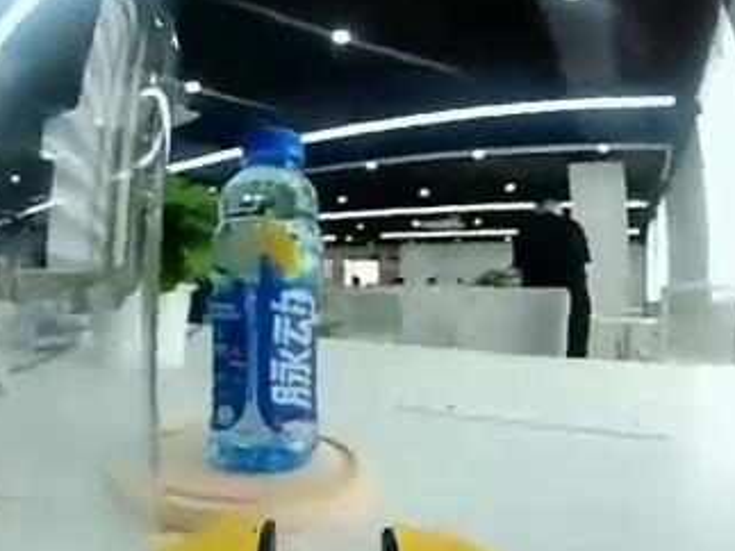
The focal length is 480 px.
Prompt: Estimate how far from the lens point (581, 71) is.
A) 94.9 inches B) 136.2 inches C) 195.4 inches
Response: B

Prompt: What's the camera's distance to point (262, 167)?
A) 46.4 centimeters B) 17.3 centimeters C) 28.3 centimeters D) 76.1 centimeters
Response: C

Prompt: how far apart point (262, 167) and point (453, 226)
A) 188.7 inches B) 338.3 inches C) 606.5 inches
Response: A

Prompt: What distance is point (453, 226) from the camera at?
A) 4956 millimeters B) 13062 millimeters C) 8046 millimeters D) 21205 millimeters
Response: A

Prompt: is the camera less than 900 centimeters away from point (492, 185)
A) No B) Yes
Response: B

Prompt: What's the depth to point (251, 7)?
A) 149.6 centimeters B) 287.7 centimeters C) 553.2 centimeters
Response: B

